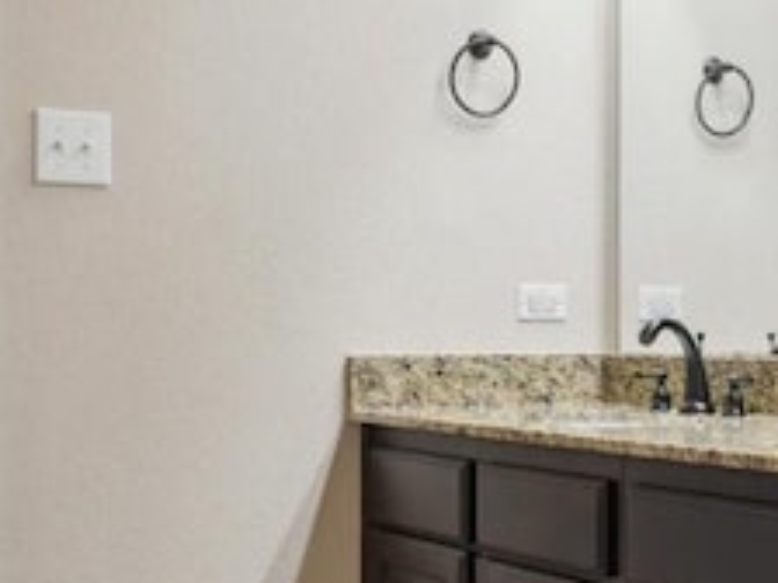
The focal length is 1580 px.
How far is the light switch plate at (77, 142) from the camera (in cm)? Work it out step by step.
Endpoints: (72, 109), (72, 186)
Physical span ≈ 12.6 cm
Span in pixels = 186 − 109 = 77 px
Depth = focal length × physical span / span in pixels = 1580 × 12.6 / 77 = 258.5 cm
